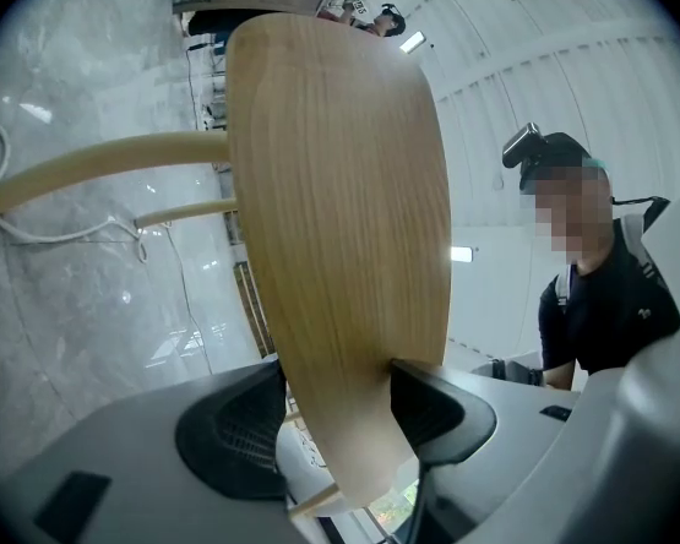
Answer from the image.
The spot at [254, 308] sits two hundred sixty-three centimetres from the camera.
Comparing the spot at [461, 257] and the spot at [246, 295], the more distant object is the spot at [246, 295].
The estimated distance from the spot at [461, 257] to the spot at [254, 308] is two hundred ninety-seven centimetres.
The spot at [462, 168] sits two hundred three centimetres from the camera.
The photo places the spot at [246, 279] at a depth of two hundred fifty-six centimetres.
The front-to-back separation from the spot at [460, 253] back to the spot at [453, 340] is seventy-three centimetres.
The real-world distance between the spot at [246, 279] and the spot at [246, 295] is approximately twenty-four centimetres.
